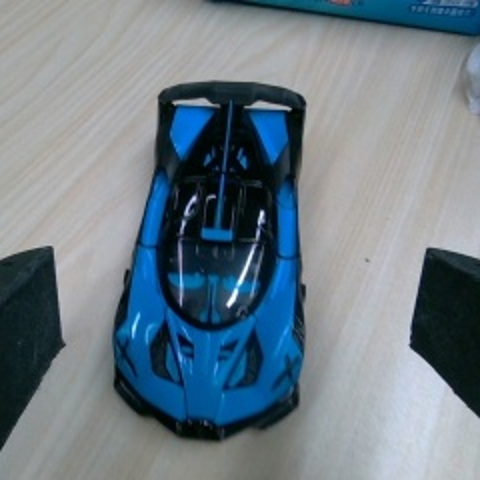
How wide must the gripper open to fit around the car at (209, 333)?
About 6.4 cm
